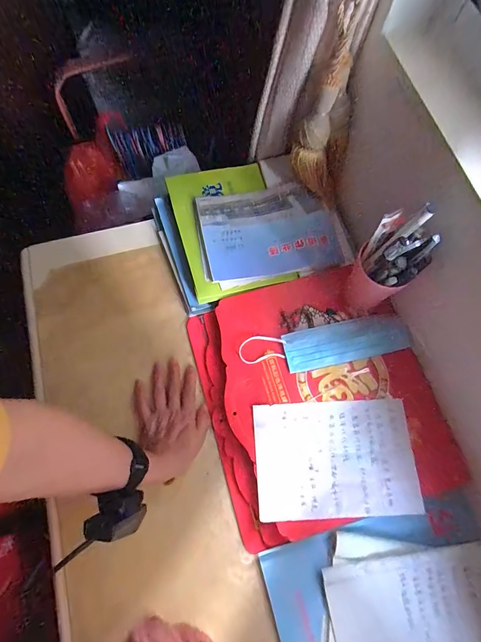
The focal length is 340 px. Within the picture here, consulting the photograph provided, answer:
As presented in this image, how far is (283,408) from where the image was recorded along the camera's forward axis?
18.30 inches

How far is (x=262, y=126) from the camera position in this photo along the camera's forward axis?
0.53 meters

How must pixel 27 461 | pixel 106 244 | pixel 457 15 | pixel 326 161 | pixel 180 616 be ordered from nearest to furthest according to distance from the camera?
pixel 27 461, pixel 457 15, pixel 180 616, pixel 326 161, pixel 106 244

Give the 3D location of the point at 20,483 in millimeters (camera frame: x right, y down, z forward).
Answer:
(-166, 123, 259)

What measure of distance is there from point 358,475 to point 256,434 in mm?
139

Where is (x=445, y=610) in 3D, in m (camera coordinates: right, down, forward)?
(0.250, 0.352, 0.417)

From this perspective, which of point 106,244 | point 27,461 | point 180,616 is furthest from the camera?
point 106,244

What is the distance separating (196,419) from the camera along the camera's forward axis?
0.48 m

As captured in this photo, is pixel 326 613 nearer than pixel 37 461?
No

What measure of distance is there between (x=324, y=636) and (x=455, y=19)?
0.72 metres

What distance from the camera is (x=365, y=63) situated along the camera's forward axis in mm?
429

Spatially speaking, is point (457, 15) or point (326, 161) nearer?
point (457, 15)

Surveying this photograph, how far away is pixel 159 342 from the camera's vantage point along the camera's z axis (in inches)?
21.96

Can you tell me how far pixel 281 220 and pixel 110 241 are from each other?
0.949 feet

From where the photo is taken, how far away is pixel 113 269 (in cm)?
58.1

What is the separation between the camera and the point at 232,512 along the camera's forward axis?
46.3cm

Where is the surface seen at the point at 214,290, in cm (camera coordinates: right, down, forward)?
(-3.9, -4.4, 50.1)

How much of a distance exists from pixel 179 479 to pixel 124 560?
4.31 inches

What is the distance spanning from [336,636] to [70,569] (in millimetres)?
327

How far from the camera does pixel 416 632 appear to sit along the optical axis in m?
0.42

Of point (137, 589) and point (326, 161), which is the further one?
point (326, 161)

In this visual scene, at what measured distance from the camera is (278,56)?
44.2 cm
